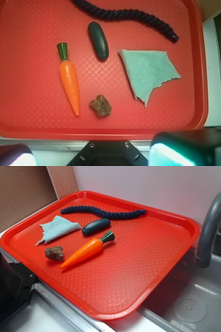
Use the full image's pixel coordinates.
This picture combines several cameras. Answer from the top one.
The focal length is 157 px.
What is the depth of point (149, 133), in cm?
26.9
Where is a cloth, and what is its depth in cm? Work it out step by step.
Position in the image: (149, 73)
Opposite edges: (129, 81), (168, 58)
Span in pixels = sqrt((168 - 129)^2 + (81 - 58)^2) = 45 px
Physical span ≈ 8.3 cm
Distance from the camera = focal length * physical span / span in pixels = 157 * 8.3 / 45 = 29.0 cm
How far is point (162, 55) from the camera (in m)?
0.273
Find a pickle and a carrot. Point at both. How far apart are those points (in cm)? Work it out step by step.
Pickle: pixel (98, 41), depth ≈ 27.0 cm
Carrot: pixel (69, 81), depth ≈ 26.4 cm
Gap across the image ≈ 8.6 cm
Depth gap = 27.0 - 26.4 = 0.6 cm
Straight-line distance = sqrt(gap across the image^2 + depth gap^2) = sqrt(8.6^2 + 0.6^2) = 8.6 cm
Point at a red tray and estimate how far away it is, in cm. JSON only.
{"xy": [22, 117], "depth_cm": 27.7}
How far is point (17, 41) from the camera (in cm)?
28.3
